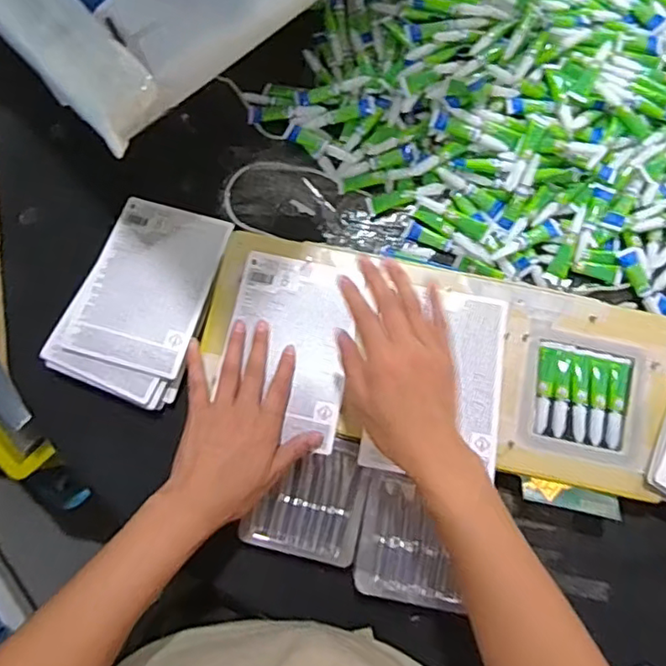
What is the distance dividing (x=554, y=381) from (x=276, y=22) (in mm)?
411

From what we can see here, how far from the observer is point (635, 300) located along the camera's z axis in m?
0.60

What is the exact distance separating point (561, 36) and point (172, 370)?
516 mm

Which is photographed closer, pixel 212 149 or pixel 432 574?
pixel 432 574

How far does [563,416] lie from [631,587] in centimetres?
16.4

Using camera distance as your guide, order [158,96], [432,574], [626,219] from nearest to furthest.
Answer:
[158,96], [432,574], [626,219]

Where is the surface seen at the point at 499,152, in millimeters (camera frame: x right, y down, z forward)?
(167, -182, 590)

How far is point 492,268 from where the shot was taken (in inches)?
23.66

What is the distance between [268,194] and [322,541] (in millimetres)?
341

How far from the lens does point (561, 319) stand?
56.5cm

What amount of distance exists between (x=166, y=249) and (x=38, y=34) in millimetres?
218

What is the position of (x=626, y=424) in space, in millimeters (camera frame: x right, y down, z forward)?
(263, 80, 554)

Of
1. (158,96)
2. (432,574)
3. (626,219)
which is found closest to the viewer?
(158,96)

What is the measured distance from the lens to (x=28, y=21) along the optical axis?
47.5 cm

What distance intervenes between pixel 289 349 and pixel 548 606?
0.28 m

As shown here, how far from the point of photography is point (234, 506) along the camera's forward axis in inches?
19.20

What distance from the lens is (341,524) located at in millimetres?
555

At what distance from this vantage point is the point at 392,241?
1.995ft

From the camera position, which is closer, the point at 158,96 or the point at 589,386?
the point at 158,96

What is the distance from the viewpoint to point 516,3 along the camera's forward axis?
60.4cm

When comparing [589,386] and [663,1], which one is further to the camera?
[663,1]

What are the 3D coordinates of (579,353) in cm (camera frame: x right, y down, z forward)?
(22.8, 1.7, 56.4)

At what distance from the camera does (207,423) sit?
0.50 m
